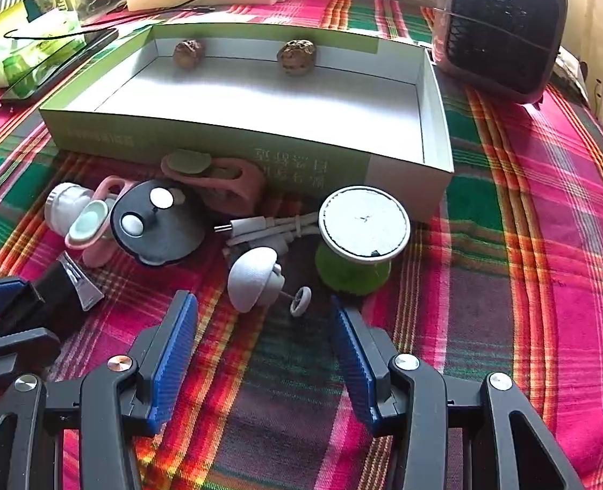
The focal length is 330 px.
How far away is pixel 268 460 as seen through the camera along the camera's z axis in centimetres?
9.7

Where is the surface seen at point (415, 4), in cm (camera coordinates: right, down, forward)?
(20.6, -39.0, 42.0)

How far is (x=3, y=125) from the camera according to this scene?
205 mm

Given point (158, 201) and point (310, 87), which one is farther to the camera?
point (310, 87)

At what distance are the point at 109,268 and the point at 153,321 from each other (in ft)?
0.120

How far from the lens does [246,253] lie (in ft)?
0.393

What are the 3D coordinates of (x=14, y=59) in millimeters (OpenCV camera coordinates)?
(-331, -213, 230)

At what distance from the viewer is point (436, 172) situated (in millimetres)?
130

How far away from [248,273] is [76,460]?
10.4cm

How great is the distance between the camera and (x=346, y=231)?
0.115 meters

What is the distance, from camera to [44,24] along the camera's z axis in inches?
10.06

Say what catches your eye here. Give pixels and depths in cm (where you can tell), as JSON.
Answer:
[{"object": "white cable", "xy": [262, 225]}, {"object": "small fan", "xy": [501, 21], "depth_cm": 18.4}, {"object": "grey ball", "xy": [253, 277], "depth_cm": 11.3}, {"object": "box", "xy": [207, 135], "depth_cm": 14.1}, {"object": "green spool", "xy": [361, 242], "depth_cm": 11.3}]

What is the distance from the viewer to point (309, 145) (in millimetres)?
134

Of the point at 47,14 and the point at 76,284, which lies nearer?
the point at 76,284

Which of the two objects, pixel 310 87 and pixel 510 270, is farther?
pixel 310 87

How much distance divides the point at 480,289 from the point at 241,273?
0.356 feet

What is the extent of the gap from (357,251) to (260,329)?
4.8 centimetres

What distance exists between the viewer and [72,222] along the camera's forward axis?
0.410 feet
